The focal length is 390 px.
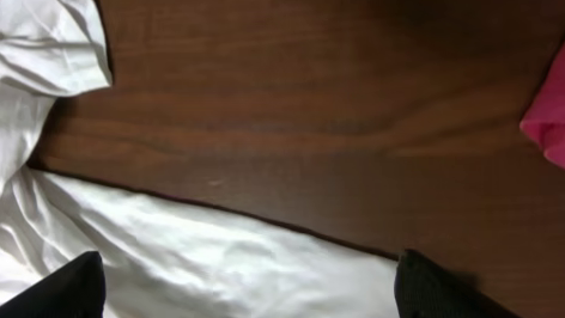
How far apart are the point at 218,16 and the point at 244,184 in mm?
121

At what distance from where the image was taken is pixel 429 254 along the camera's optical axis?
0.845 feet

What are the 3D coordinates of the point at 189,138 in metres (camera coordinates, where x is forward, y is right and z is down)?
(0.275, -0.067, -0.015)

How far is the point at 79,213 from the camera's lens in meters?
0.29

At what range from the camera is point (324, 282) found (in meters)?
0.27

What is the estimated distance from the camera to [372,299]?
262 millimetres

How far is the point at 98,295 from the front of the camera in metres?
0.10

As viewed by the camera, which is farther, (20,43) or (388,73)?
(20,43)

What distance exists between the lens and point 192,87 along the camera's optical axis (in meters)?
0.27

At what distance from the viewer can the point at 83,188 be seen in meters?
0.29

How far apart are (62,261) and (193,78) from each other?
0.575 ft

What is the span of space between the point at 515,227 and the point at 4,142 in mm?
360

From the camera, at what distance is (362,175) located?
0.26 meters

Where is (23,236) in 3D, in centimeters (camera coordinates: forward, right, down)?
(29.4, -20.7, 6.2)

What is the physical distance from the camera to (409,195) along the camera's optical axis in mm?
258

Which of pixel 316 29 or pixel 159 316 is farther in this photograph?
pixel 159 316

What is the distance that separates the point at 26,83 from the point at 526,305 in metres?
0.38

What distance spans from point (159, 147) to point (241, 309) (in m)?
0.13

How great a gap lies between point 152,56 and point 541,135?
10.17 inches

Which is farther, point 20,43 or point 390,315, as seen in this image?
point 20,43

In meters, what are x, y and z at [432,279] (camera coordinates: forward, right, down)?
(0.084, 0.031, 0.025)
